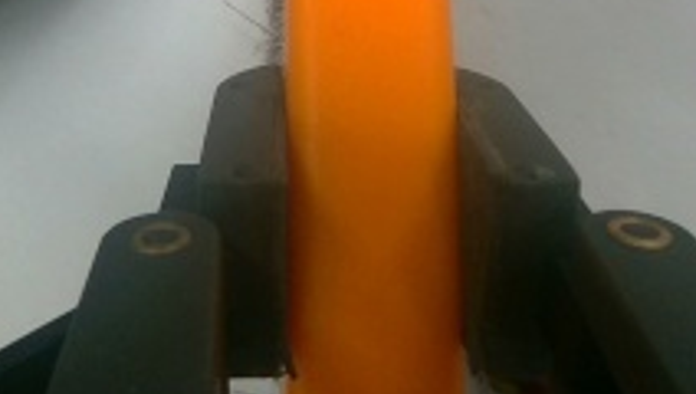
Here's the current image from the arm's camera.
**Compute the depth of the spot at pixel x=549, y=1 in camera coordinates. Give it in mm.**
144 millimeters

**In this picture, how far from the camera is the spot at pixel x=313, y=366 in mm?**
83 millimeters

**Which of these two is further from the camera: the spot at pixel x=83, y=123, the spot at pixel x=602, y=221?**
the spot at pixel x=83, y=123

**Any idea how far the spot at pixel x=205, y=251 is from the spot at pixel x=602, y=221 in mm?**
41 millimeters

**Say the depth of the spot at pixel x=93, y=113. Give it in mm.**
170 millimeters

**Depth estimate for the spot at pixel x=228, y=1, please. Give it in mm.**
162 millimeters

